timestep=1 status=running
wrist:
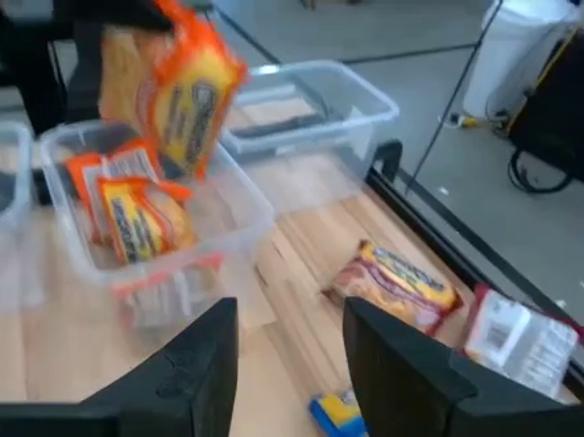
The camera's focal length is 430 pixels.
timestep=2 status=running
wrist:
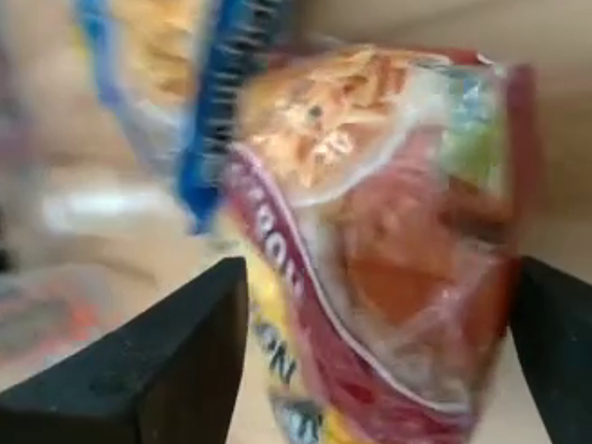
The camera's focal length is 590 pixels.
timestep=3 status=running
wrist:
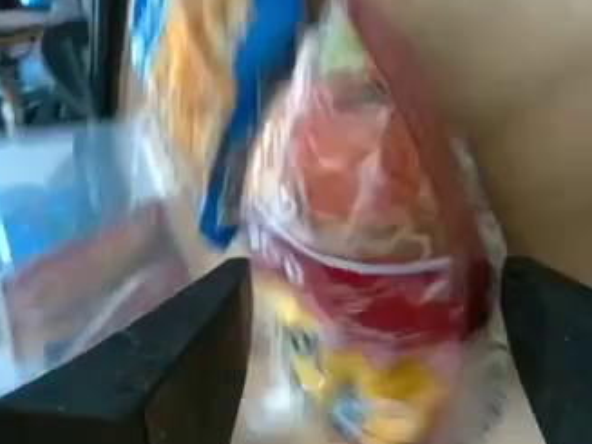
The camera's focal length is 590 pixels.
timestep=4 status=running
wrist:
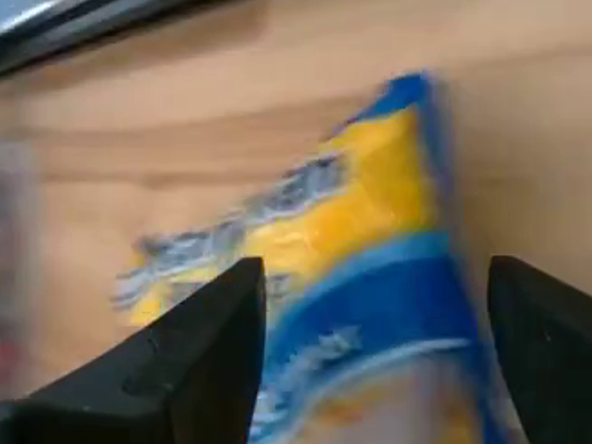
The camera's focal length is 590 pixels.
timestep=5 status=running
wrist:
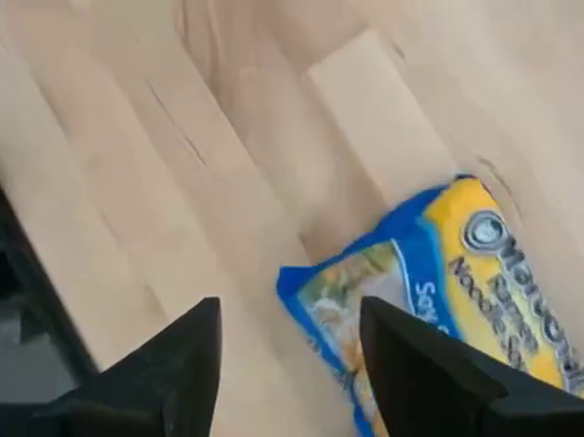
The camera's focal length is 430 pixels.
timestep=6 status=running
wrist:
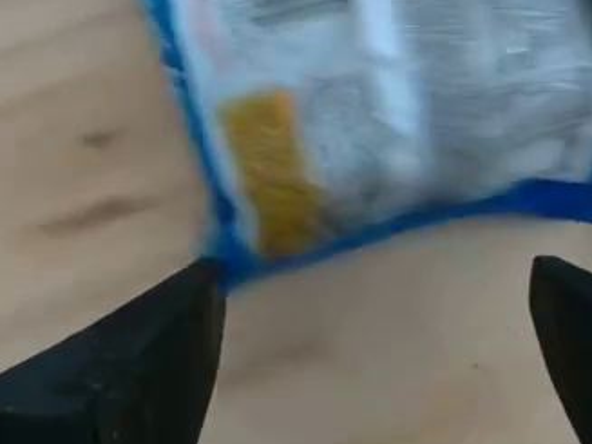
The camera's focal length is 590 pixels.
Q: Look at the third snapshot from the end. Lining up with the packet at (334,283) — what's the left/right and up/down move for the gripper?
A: Translate 0.9 centimeters left and 0.5 centimeters down.
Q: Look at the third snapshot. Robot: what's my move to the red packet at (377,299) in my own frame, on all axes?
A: To get to the red packet at (377,299): 0.1 centimeters left, 0.7 centimeters down and 0.3 centimeters forward.
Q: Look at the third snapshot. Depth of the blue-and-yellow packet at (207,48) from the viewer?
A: About 18.3 centimeters.
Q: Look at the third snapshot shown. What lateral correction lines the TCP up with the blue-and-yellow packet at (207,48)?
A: Probably 4.8 centimeters left.
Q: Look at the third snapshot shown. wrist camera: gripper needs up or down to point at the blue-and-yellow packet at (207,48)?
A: I'd say up.
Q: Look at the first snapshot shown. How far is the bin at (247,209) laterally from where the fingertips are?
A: 1.9 centimeters left, approximately.
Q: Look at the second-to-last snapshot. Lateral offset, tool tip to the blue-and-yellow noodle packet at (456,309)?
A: Roughly 8.2 centimeters right for the blue-and-yellow noodle packet at (456,309).
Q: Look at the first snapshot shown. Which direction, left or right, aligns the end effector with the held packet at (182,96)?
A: Left for the held packet at (182,96).
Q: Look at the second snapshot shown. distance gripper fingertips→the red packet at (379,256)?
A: Looks like 0.9 centimeters.
